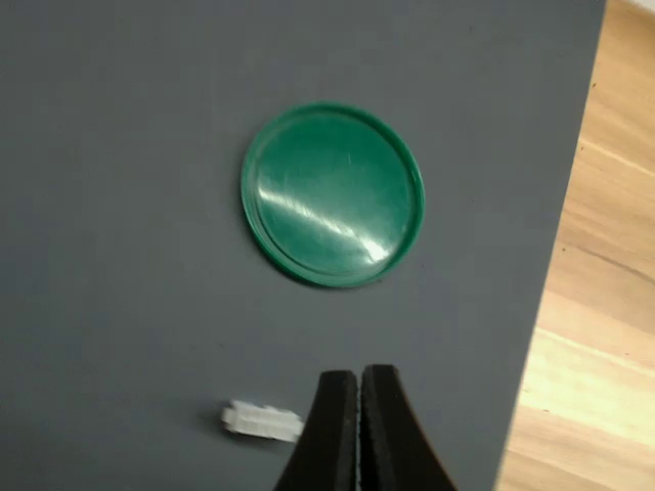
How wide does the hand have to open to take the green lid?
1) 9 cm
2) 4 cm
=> 1
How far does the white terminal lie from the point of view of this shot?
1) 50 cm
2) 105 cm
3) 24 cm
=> 3
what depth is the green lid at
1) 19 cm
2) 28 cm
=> 2
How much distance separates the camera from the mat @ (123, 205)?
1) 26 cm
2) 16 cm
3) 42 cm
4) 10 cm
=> 1
